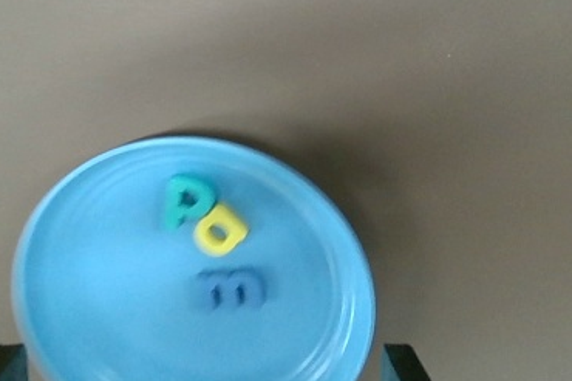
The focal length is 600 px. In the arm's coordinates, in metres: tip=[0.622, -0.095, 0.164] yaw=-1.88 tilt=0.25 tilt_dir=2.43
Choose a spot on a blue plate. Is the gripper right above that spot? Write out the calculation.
Blue plate: at (87, 374)
Where the gripper would land: (251, 161)
Gap right in the image ≈ -0.099 m
Gap up in the image ≈ -0.133 m
Image right, in the arm's axes = (cos(yaw), sin(yaw)) = (cos(-1.88), sin(-1.88)) = (-0.304, -0.953)
Image up, in the arm's axes = (-sin(yaw), cos(yaw)) = (0.953, -0.304)
Move = gap right × image right + gap up × image up = -0.099 × (-0.304, -0.953) + (-0.133) × (0.953, -0.304) = (-0.097, 0.135) m
Target = tip + move = (0.622, -0.095) + (-0.097, 0.135) = (0.525, 0.040) m
Length of the move = √((-0.097)² + 0.135²) = 0.166 m
Lined up (within 0.02 m)? 0.166 ≥ 0.02, so no
